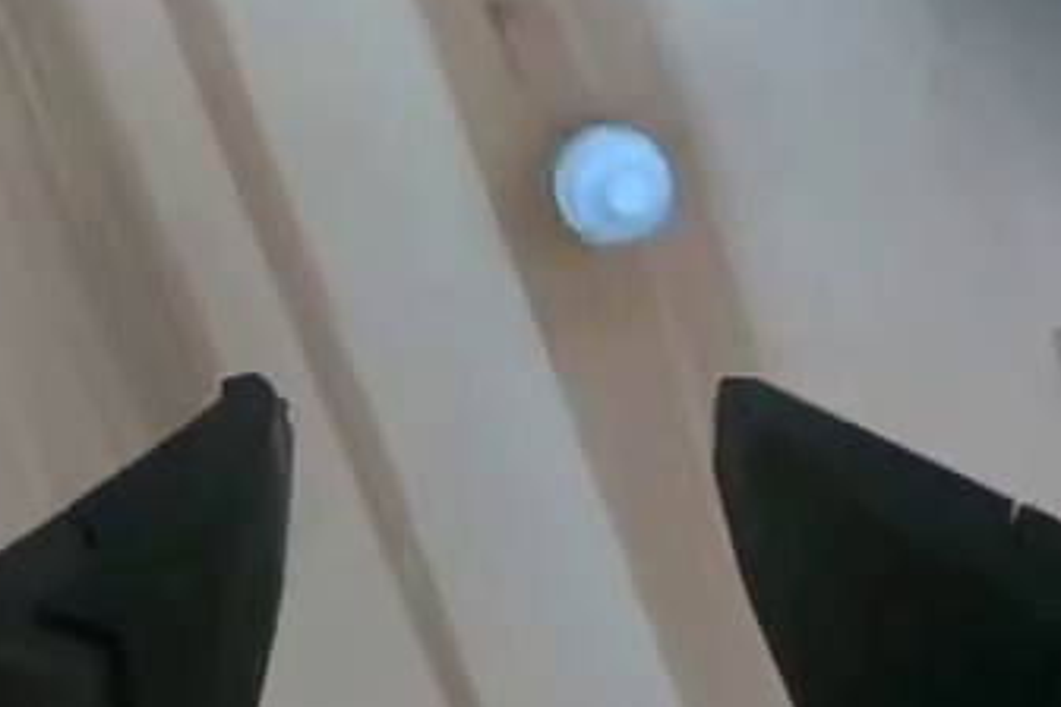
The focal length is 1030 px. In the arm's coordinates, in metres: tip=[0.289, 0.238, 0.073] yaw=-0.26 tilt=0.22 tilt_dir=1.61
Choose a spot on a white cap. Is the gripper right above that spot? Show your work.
White cap: at (611, 175)
Spot straight below the gripper: (494, 268)
Gap right in the picture ≈ 0.016 m
Gap up in the picture ≈ 0.022 m
Picture right, in the arm's axes = (cos(yaw), sin(yaw)) = (cos(-0.26), sin(-0.26)) = (0.966, -0.257)
Picture up, in the arm's axes = (-sin(yaw), cos(yaw)) = (0.257, 0.966)
Move = gap right × picture right + gap up × picture up = 0.016 × (0.966, -0.257) + 0.022 × (0.257, 0.966) = (0.021, 0.017) m
New position = tip + move = (0.289, 0.238) + (0.021, 0.017) = (0.310, 0.255) m
Length of the move = √(0.021² + 0.017²) = 0.027 m
Lined up (within 0.02 m)? 0.027 ≥ 0.02, so no
